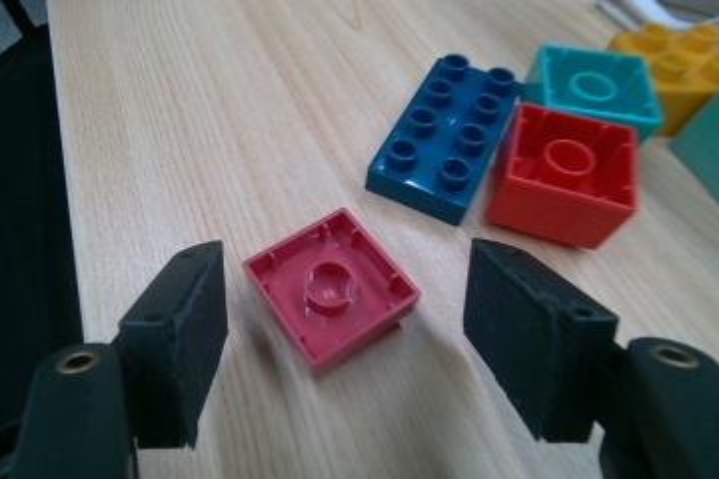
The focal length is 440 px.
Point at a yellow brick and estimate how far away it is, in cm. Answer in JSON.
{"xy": [678, 58], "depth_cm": 14.1}
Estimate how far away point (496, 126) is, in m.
0.140
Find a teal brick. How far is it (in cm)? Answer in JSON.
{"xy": [592, 90], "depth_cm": 13.7}
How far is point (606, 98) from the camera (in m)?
0.130
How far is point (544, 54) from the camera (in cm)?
14.0
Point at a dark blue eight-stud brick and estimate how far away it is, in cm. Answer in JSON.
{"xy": [442, 138], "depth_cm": 13.7}
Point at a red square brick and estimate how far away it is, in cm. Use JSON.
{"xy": [566, 176], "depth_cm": 11.5}
